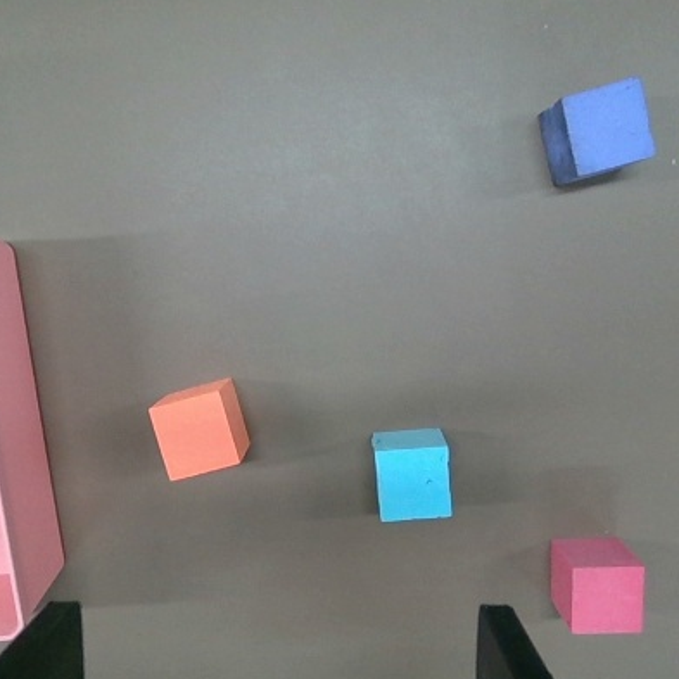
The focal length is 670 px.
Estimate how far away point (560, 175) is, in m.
0.532
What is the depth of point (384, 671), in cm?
62.4
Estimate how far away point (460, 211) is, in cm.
55.6
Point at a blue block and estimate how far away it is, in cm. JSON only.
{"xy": [598, 126], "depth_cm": 48.8}
